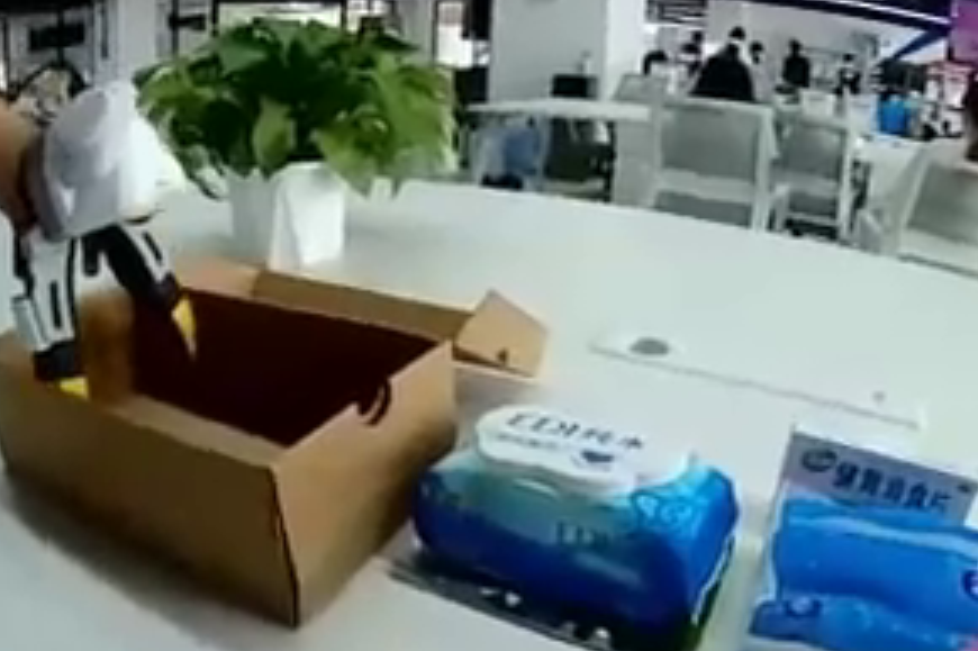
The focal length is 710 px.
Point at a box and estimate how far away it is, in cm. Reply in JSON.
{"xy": [338, 426], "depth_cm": 31.1}
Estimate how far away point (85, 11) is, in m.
5.137
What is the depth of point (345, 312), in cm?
60.6
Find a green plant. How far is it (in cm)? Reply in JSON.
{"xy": [281, 96], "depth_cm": 70.9}
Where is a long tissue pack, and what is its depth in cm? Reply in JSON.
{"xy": [601, 521], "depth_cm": 31.1}
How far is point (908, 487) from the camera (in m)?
0.348
